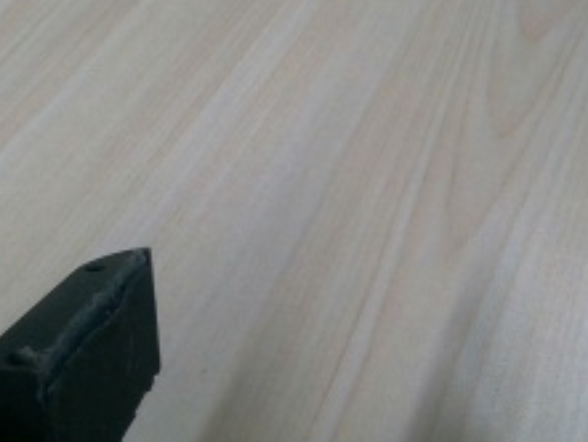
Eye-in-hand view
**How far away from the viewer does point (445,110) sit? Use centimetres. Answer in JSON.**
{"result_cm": 16.8}

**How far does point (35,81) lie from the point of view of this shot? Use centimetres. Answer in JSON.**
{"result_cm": 17.1}

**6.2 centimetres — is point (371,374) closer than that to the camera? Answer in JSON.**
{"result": false}

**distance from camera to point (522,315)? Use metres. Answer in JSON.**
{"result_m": 0.136}

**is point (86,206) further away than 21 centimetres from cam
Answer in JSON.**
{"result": false}

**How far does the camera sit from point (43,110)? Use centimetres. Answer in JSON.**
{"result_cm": 16.6}

